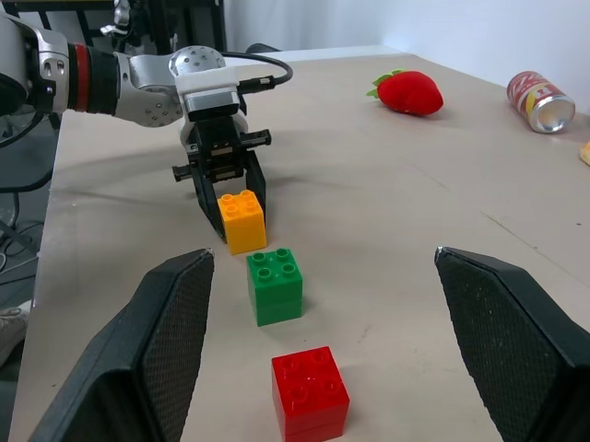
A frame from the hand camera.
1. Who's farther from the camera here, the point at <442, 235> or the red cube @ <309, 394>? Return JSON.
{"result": "point at <442, 235>"}
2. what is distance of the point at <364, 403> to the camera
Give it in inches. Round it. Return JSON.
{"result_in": 8}
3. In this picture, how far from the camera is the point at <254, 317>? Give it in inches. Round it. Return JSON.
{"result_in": 10}
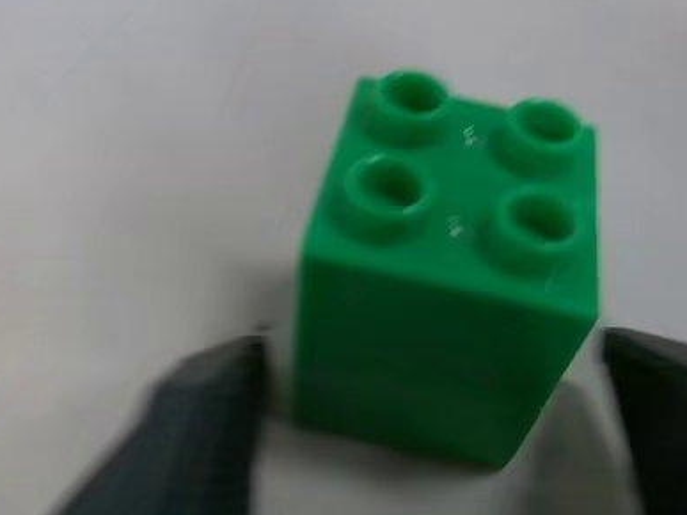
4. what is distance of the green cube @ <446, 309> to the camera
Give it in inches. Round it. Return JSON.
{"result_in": 3}
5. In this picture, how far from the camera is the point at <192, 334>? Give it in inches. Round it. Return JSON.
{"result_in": 4}
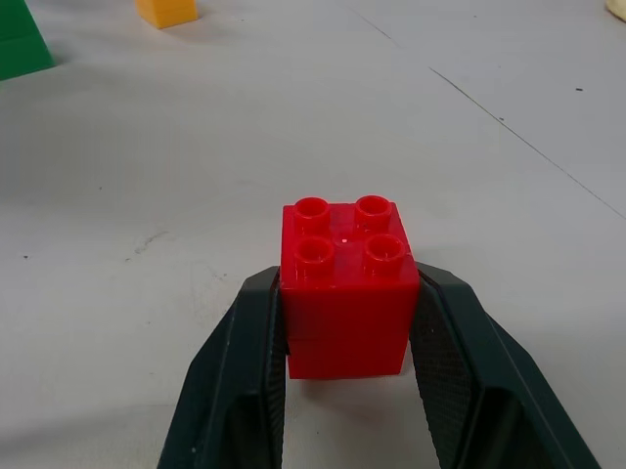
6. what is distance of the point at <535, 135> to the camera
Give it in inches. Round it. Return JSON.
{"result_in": 8}
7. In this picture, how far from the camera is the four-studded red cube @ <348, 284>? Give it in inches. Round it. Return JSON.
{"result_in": 3}
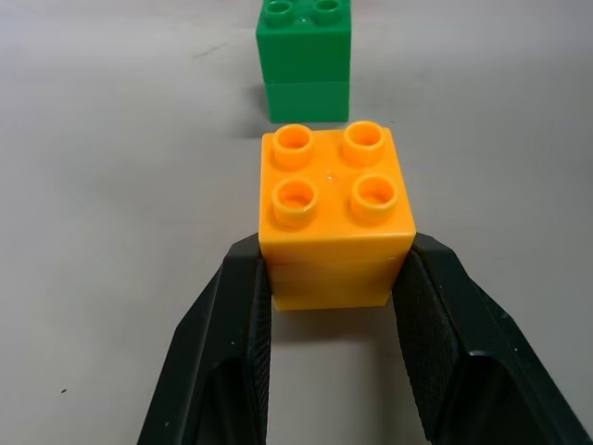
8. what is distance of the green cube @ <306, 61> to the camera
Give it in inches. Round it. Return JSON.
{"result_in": 5}
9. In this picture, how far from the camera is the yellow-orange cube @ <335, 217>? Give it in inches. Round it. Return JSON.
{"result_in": 3}
